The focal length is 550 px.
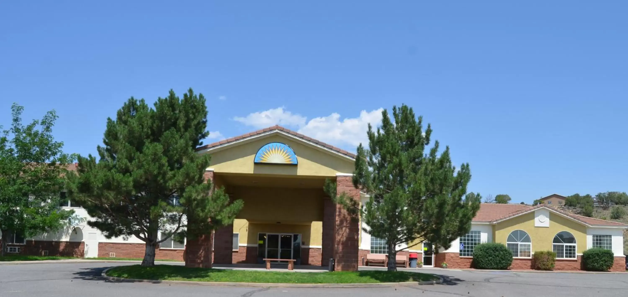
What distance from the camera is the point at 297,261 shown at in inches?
1417

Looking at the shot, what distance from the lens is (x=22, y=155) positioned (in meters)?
32.9

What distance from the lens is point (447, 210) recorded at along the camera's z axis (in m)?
20.3

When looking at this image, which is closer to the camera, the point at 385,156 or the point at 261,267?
the point at 385,156

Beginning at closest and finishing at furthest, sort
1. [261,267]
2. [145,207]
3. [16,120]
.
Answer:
1. [145,207]
2. [261,267]
3. [16,120]

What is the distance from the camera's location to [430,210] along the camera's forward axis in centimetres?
1995

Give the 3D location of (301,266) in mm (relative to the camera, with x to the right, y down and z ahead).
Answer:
(-670, 6430, 30328)

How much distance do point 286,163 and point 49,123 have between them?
1868 centimetres

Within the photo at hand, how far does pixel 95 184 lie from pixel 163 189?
7.66 feet

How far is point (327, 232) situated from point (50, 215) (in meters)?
16.4

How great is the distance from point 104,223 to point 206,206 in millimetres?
4518

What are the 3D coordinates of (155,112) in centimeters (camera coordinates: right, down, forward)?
(-610, -137, 2136)

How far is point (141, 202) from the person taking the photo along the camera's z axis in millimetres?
20297

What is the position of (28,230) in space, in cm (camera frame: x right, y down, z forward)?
(-1617, 465, 3139)

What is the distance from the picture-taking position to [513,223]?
120 ft

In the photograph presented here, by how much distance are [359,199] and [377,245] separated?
49.7ft

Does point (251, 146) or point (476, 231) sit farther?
point (476, 231)

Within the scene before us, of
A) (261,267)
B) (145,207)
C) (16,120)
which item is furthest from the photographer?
(16,120)

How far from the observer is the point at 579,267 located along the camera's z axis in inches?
1436

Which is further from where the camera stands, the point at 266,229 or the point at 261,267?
the point at 266,229

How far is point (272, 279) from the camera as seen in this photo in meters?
19.7

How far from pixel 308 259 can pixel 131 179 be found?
65.3 ft

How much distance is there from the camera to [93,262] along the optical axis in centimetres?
2998
